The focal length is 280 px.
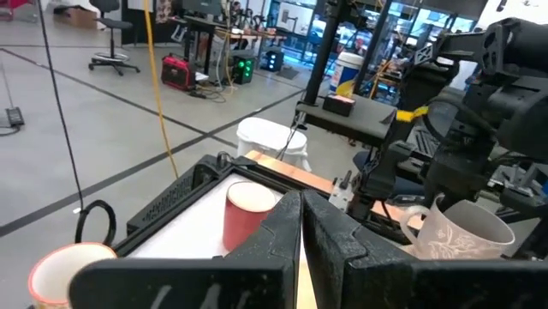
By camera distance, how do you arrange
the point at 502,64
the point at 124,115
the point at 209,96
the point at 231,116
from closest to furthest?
the point at 502,64
the point at 124,115
the point at 231,116
the point at 209,96

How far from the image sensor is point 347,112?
42.35 inches

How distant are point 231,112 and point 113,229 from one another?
7.926 feet

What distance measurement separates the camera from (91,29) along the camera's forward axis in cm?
523.9

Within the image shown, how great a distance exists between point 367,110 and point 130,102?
9.311 ft

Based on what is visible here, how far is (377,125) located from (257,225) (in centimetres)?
74.2

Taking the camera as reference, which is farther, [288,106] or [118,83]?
[288,106]

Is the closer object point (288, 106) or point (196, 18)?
point (196, 18)

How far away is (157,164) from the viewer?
222.6 cm

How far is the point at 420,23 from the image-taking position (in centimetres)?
459.4

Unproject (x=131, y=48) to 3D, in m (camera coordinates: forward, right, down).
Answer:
(5.101, -2.686, -2.010)

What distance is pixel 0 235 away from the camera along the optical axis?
1385mm

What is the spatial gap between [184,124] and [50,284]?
280.7 centimetres

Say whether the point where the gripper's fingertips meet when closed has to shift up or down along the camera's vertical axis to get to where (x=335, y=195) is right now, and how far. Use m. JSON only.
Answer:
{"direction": "down", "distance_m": 0.083}

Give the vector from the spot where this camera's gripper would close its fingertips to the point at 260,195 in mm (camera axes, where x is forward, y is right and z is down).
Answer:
(423, -39, 54)

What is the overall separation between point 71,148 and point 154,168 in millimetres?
678

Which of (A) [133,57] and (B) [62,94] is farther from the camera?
(A) [133,57]

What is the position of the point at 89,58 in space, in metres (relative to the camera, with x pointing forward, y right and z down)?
(4.179, -2.846, -1.494)

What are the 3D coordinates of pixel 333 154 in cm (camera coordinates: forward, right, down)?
(321.8, 66.6, -3.4)

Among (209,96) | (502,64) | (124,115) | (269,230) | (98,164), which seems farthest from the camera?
(209,96)

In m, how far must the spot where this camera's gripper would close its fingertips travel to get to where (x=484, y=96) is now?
0.33

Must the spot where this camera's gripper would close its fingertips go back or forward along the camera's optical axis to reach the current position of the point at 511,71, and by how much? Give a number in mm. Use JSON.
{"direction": "forward", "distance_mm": 204}

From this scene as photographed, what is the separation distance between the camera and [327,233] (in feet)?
0.23

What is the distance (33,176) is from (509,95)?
94.28 inches

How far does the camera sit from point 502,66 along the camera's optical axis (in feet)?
1.03

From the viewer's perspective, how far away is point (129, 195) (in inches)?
72.63

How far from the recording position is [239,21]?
15.566 ft
